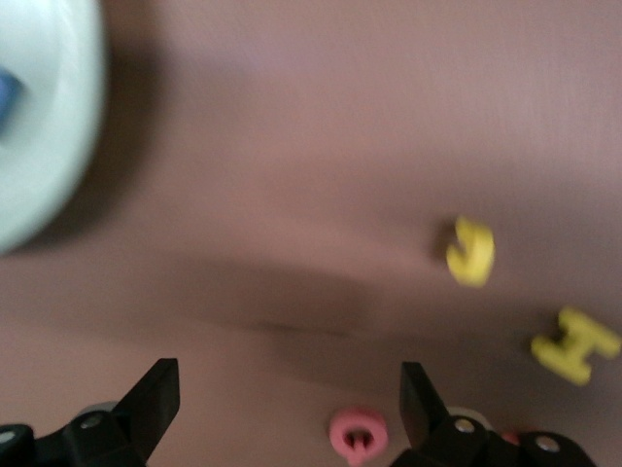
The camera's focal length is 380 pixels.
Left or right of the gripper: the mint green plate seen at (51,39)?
left

